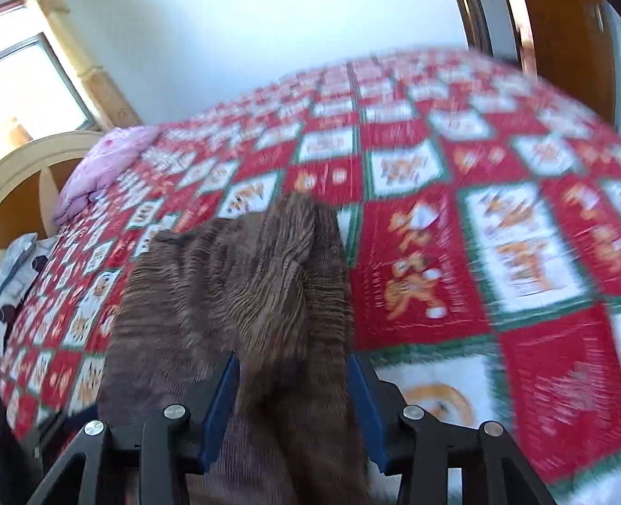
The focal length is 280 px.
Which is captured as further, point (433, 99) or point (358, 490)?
point (433, 99)

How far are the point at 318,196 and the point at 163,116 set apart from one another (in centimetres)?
224.9

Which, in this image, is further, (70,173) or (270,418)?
(70,173)

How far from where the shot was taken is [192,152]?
66.0cm

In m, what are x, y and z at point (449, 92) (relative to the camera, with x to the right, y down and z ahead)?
(0.258, -0.300, 0.412)

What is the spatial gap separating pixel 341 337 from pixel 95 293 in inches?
16.45

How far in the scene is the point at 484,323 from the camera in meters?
0.148

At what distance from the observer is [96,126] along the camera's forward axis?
1.273 meters

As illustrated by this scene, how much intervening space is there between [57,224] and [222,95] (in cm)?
145.8

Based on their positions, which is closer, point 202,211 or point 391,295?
point 391,295

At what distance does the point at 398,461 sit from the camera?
5.7cm

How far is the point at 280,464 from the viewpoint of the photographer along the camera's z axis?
0.112 metres

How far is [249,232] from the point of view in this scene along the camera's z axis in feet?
0.812

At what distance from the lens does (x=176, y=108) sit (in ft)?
6.092

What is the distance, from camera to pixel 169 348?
0.181 m

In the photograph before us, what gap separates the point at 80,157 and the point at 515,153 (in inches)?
72.10

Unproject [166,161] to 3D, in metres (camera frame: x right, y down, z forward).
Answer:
(-0.423, -0.282, 0.732)
